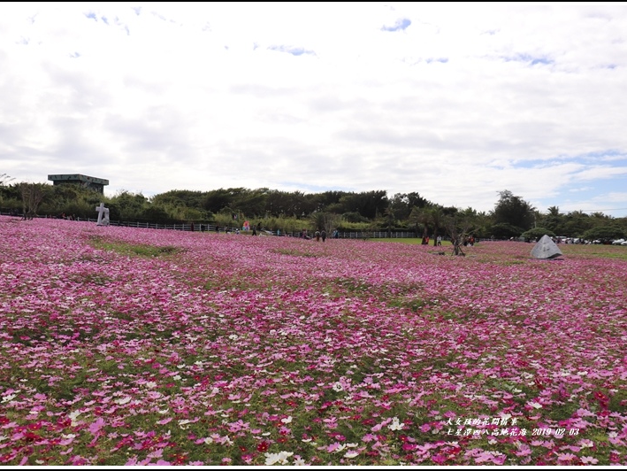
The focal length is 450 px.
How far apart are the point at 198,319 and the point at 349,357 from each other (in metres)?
4.47

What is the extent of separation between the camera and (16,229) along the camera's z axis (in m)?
28.5

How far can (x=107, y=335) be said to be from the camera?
974cm

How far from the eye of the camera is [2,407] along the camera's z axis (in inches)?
248

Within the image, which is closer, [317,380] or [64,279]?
[317,380]

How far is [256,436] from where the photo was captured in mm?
5733

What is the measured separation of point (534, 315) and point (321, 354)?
288 inches

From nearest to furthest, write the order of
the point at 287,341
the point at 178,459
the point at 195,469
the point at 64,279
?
the point at 195,469 < the point at 178,459 < the point at 287,341 < the point at 64,279

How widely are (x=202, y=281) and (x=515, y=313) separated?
35.6ft

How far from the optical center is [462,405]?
679 cm

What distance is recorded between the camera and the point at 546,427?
6.05 m

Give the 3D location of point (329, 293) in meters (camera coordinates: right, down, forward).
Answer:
(0.55, 2.01, 15.56)

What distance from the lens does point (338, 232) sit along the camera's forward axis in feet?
235

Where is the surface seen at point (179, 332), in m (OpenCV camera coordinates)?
(-3.10, 2.23, 10.36)

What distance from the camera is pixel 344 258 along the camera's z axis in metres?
29.0

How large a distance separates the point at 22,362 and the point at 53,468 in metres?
5.23

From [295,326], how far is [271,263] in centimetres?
1281

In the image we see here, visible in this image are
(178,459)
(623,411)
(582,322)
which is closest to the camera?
(178,459)

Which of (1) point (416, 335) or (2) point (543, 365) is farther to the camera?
(1) point (416, 335)

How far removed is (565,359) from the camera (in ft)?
29.5

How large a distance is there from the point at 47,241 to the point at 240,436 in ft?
76.6

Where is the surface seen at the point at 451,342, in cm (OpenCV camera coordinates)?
(314, 243, 1024)

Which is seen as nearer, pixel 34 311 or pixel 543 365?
pixel 543 365
